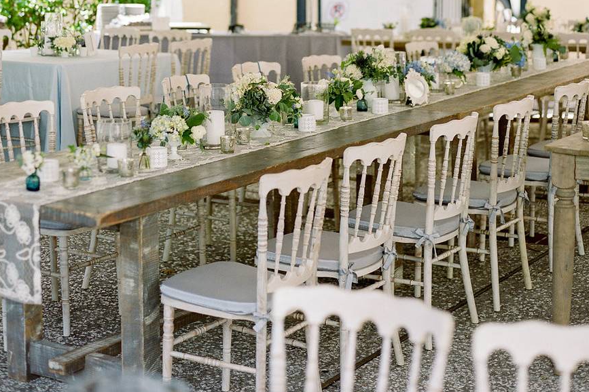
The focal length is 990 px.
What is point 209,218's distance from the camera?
490 centimetres

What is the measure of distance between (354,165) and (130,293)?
4.06m

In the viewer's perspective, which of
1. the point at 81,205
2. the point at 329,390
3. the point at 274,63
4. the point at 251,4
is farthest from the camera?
the point at 251,4

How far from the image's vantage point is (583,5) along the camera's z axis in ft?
40.8

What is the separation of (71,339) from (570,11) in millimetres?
10097

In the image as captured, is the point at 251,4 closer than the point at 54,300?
No

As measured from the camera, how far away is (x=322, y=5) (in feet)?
44.9

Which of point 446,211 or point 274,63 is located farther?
point 274,63

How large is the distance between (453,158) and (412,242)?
2.02m

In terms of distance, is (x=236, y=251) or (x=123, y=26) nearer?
(x=236, y=251)

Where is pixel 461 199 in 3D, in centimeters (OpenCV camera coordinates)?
(67, 1, 395)

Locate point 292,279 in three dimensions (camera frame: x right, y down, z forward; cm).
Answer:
(-1, 26, 309)

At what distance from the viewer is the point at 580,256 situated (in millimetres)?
5070

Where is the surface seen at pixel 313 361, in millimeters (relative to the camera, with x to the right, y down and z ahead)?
(38, 330, 1962)

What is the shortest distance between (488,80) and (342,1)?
7.90 m

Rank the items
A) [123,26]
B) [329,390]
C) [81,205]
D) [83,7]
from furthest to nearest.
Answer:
1. [83,7]
2. [123,26]
3. [329,390]
4. [81,205]

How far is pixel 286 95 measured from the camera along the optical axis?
4.03 metres

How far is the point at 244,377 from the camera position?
354 cm

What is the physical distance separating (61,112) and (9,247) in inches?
139

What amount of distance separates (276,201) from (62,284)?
3.71 feet

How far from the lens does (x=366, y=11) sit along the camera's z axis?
44.1 ft

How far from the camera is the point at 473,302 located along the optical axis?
4047 mm

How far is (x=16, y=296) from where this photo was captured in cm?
300
